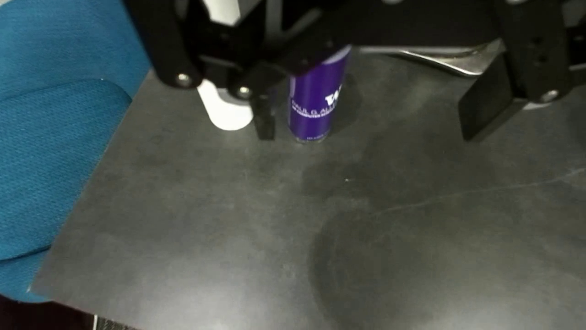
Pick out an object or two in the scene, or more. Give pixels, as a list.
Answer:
- bottle (315, 107)

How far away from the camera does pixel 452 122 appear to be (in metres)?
0.263
